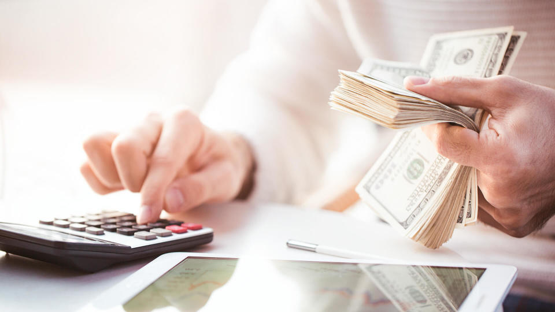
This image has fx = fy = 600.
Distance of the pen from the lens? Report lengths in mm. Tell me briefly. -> 454 mm.
